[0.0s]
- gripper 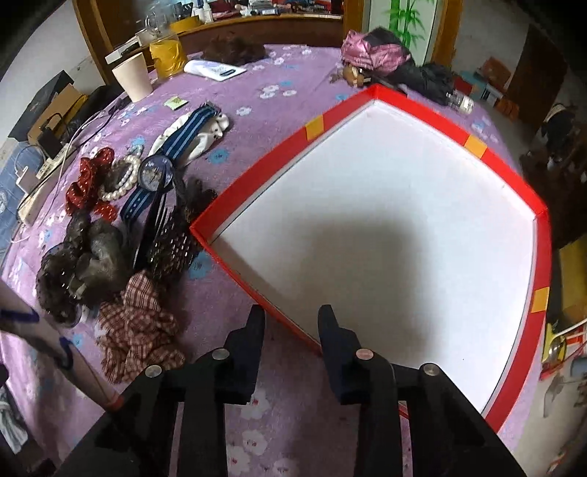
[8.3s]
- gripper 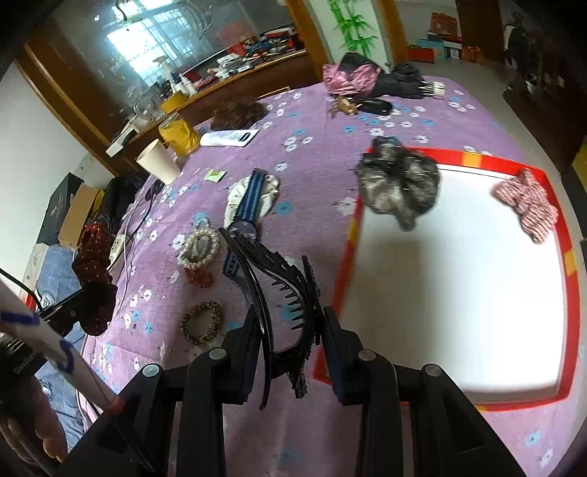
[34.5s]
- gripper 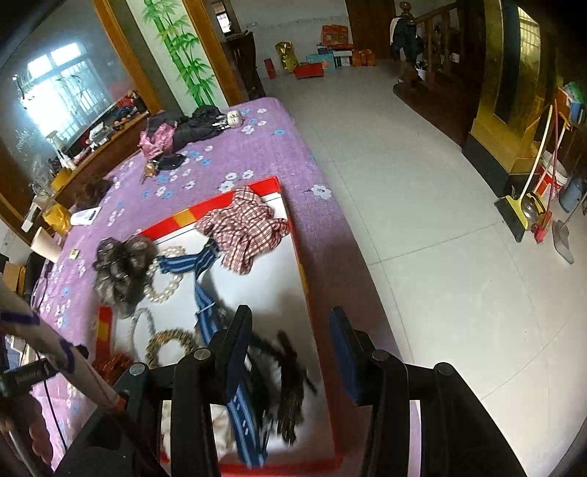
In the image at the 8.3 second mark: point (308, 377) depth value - 18 cm
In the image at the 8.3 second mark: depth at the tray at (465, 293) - 16 cm
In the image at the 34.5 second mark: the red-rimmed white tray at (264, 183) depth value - 23 cm
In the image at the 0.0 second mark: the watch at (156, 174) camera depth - 18 cm
